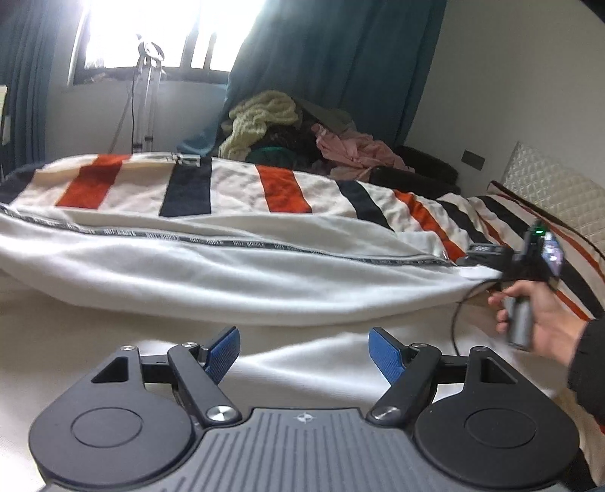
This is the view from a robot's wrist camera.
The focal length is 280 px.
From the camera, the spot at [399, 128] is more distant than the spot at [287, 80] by 54.0 centimetres.
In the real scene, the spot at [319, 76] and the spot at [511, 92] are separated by 125.7 centimetres, point to point.
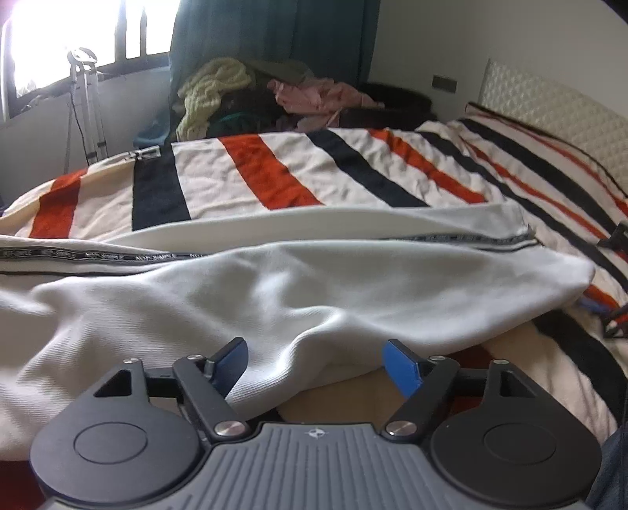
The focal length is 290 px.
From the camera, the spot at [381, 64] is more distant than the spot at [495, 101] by 60.9 centimetres.
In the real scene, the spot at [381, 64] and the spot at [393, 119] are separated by 92.6 centimetres, point to point.
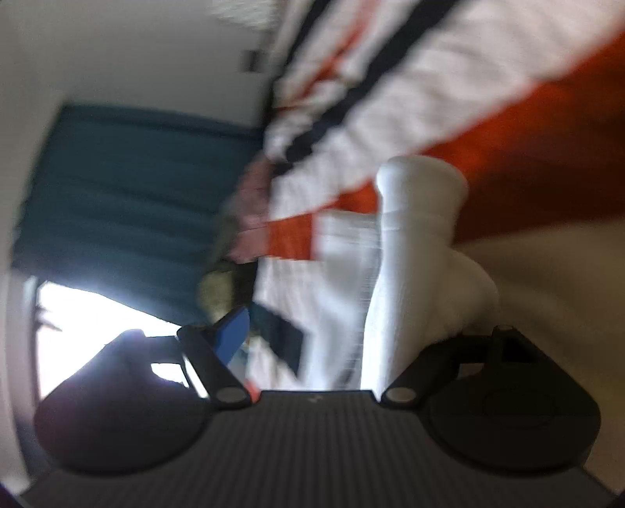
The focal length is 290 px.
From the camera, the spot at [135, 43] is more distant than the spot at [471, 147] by 90.6 centimetres.
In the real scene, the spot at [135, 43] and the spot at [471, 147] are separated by 176.1 centimetres, point to point.
